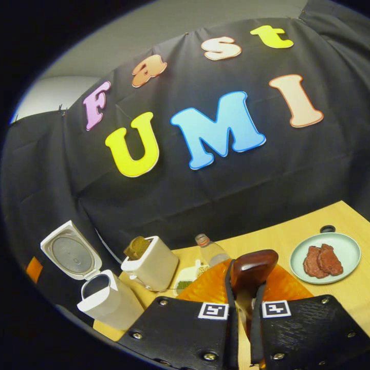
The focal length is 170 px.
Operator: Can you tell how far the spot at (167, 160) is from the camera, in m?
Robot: ~0.771 m
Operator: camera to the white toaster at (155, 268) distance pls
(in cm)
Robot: ~52.9 cm
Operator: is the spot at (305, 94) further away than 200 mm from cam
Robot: yes
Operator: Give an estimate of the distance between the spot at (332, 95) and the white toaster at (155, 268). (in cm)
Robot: ~111.0 cm
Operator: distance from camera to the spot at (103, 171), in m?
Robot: ~0.916 m
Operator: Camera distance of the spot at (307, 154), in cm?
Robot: ~53.4 cm
